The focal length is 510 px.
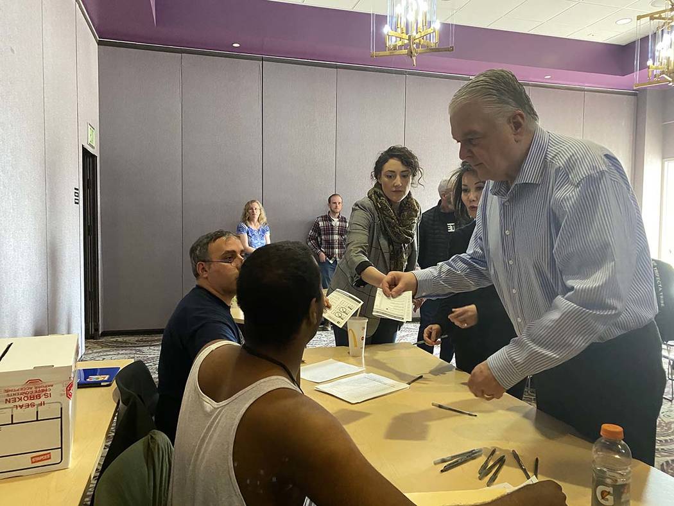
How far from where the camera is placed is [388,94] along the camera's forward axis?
22.1ft

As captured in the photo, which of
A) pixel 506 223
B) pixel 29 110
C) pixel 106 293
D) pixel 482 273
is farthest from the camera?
pixel 106 293

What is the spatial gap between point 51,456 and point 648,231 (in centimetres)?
845

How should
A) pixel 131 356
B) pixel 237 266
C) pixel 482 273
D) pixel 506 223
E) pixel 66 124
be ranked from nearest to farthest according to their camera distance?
pixel 506 223
pixel 482 273
pixel 237 266
pixel 66 124
pixel 131 356

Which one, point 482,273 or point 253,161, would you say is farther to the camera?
point 253,161

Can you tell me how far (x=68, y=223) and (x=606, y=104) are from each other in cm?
741

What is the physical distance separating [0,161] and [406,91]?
17.6 feet

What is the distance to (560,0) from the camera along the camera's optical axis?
18.0ft

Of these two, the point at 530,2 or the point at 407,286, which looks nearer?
the point at 407,286

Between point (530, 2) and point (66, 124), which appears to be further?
point (530, 2)

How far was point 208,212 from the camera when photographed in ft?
20.2

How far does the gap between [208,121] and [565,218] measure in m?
5.54

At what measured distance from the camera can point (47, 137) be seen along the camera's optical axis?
3.25 m

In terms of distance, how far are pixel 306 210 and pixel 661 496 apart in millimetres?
5648

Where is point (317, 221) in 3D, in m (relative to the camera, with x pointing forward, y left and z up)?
(6.35, 0.24, 0.40)

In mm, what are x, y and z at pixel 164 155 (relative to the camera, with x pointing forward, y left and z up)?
(6012, 2030, 1153)

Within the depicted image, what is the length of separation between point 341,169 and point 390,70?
57.4 inches

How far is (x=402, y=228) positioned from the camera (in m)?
2.62

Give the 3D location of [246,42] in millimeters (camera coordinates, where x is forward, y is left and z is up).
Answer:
(5785, 1022, 2391)

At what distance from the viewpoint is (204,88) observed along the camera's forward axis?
20.0ft

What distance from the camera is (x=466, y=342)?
2164 mm

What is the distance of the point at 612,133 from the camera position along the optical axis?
770 centimetres

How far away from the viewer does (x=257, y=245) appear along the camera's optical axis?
5.88 metres
